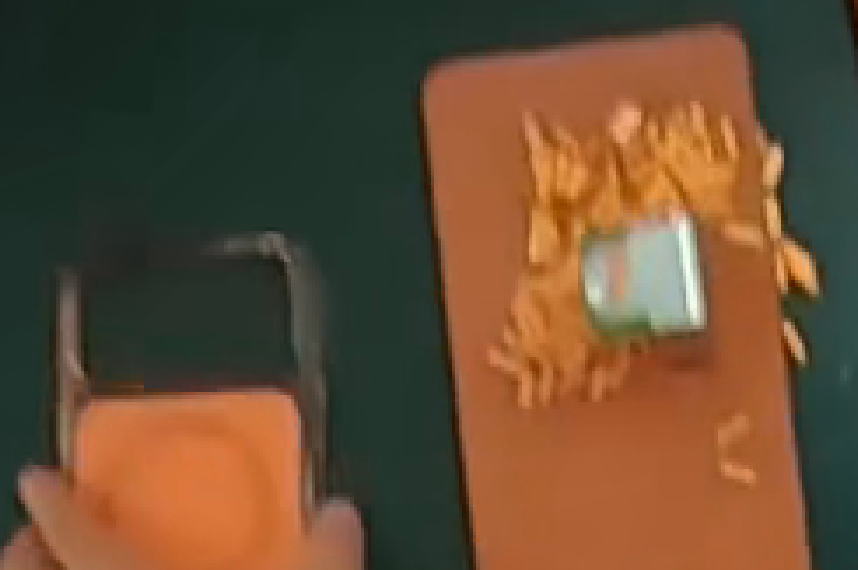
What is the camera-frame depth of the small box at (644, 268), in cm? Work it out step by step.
Edges: (579, 276), (705, 276)
Actual size parallel to the image plane ≈ 3.1 cm
Size in the image = 705 - 579 = 126 px
Focal length ≈ 2030 px
Distance from the camera = focal length · actual size / size in the image = 2030 · 3.1 / 126 = 49.9 cm
